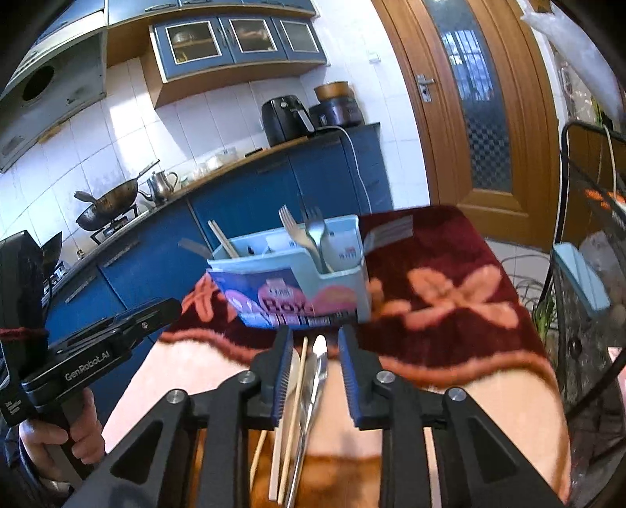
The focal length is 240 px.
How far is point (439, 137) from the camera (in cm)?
108.8
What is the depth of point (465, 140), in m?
0.99
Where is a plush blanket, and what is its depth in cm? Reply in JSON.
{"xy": [448, 321], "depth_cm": 23.2}
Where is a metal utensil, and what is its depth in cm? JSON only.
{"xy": [298, 235], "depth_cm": 28.2}
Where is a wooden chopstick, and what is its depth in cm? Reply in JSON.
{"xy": [305, 344], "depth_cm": 27.0}
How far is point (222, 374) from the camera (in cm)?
27.2
